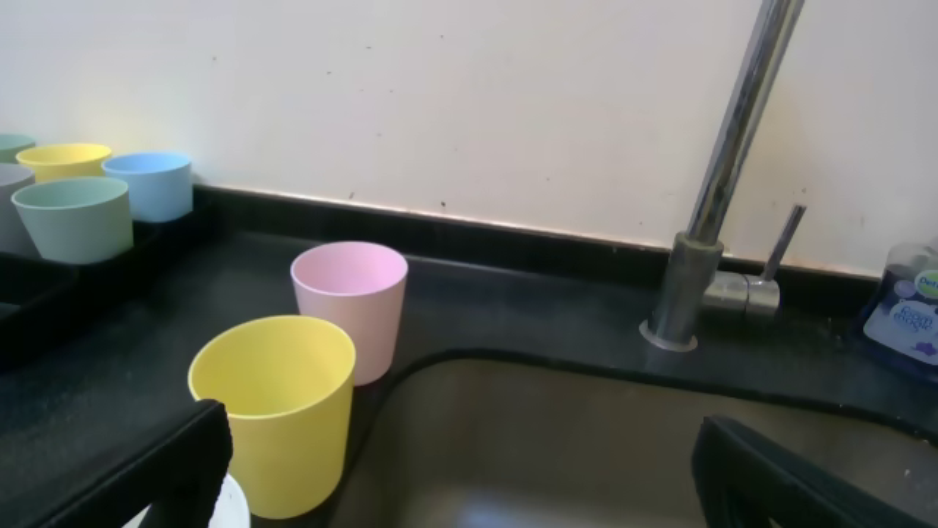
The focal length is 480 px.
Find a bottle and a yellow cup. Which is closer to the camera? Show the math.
Bottle: pixel (897, 324), depth ≈ 39.9 cm
Yellow cup: pixel (274, 367), depth ≈ 26.6 cm
Compare the depths: 26.6 < 39.9
Answer: yellow cup
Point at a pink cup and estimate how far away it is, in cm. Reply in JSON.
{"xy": [349, 273], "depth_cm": 35.3}
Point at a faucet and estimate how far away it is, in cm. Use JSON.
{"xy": [698, 286], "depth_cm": 37.7}
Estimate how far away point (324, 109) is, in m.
0.467
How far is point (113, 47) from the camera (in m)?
0.473
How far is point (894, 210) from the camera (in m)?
0.434
